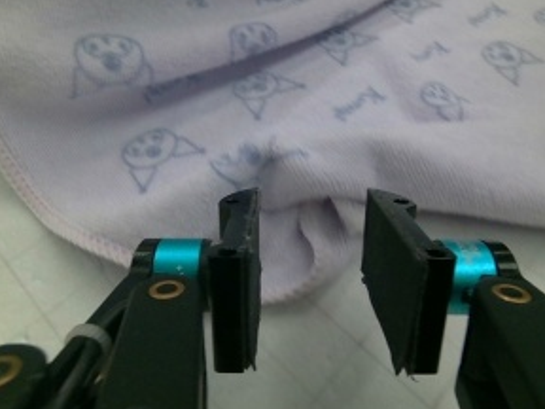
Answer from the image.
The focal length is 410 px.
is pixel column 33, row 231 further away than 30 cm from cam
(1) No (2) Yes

1

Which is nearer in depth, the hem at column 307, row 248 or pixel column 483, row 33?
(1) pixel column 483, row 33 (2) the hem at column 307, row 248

2

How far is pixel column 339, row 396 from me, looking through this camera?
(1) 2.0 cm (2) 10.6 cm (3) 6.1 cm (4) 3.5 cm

2

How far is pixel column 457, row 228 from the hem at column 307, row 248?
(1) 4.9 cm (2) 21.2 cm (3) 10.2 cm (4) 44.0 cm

1

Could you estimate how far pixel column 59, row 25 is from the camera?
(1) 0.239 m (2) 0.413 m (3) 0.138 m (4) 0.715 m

3

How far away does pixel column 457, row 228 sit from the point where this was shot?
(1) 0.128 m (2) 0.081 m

1

